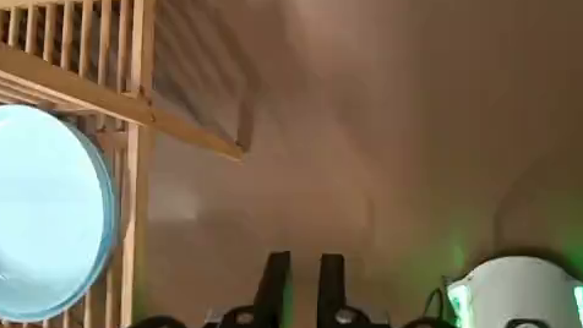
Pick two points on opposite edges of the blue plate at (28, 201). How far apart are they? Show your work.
Actual size ≈ 18.8 cm
Opposite edges: (29, 107), (29, 321)
Size in pixels = 321 - 107 = 214 px
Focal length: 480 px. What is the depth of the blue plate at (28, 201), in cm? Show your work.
Distance from the camera = focal length * actual size / size in pixels = 480 * 18.8 / 214 = 42.2 cm
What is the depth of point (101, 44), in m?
0.47
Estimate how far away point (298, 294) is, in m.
0.76
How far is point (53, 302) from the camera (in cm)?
40.8
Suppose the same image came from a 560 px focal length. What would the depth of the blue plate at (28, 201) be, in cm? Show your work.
Distance from the camera = focal length * actual size / size in pixels = 560 * 18.8 / 214 = 49.2 cm
